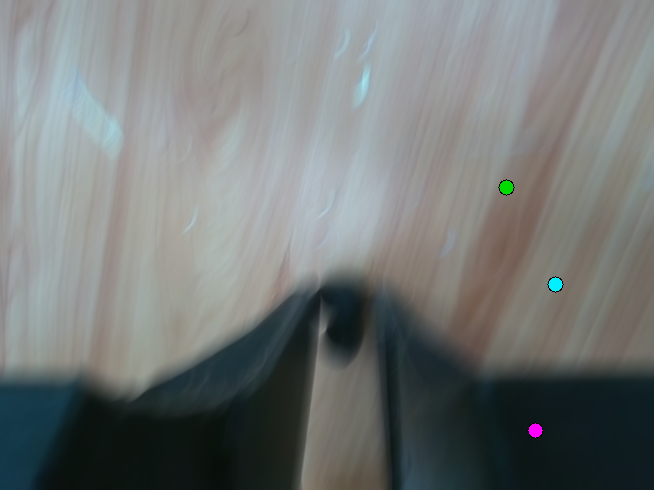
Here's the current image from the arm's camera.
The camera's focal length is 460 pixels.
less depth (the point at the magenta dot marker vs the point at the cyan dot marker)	the point at the magenta dot marker
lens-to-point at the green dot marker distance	12.8 centimeters
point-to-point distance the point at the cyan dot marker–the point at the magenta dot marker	11.1 centimeters
